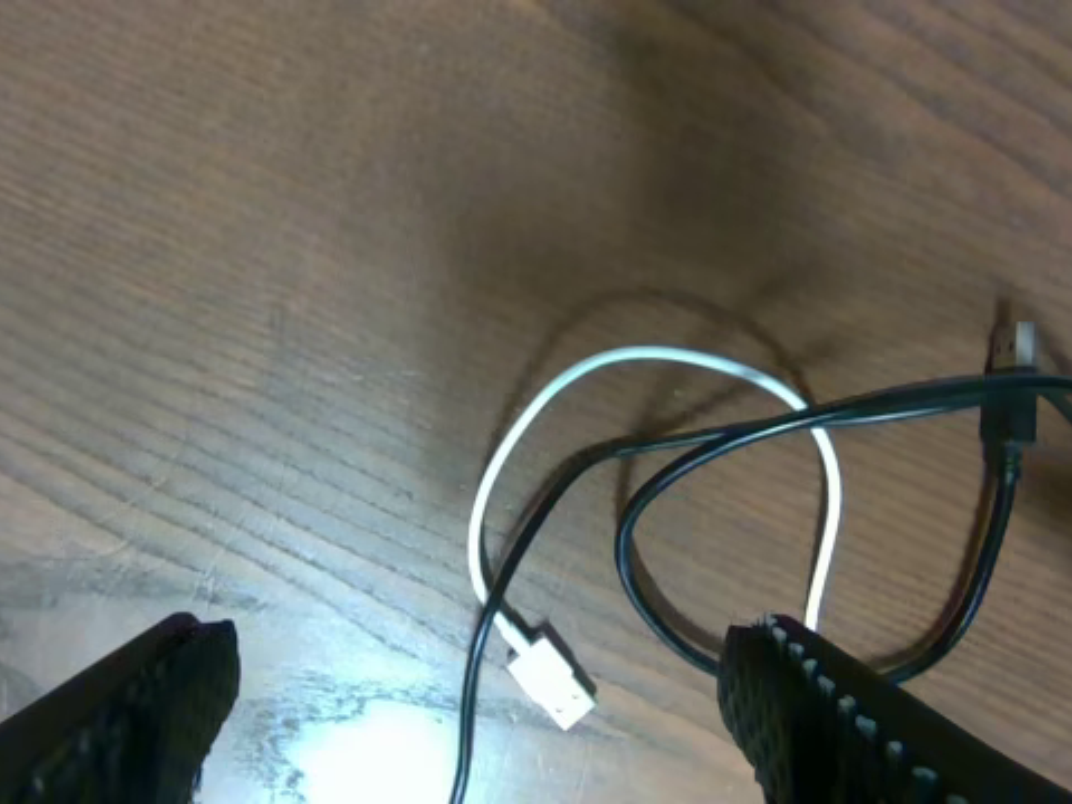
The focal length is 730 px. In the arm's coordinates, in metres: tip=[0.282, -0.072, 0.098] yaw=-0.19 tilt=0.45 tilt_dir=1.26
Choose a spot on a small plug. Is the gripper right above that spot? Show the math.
Small plug: pixel (539, 668)
Spot straight below the gripper: (457, 521)
Gap right in the image ~ 0.023 m
Gap up in the image ~ -0.041 m
Image right, in the arm's axes = (cos(yaw), sin(yaw)) = (cos(-0.19), sin(-0.19)) = (0.982, -0.189)
Image up, in the arm's axes = (-sin(yaw), cos(yaw)) = (0.189, 0.982)
Move = gap right * image right + gap up * image up = 0.023 * (0.982, -0.189) + (-0.041) * (0.189, 0.982) = (0.015, -0.045) m
New position = tip + move = (0.282, -0.072) + (0.015, -0.045) = (0.297, -0.117) m
Length of the move = sqrt(0.015**2 + (-0.045)**2) = 0.047 m
Lined up (within 0.02 m)? 0.047 >= 0.02, so no
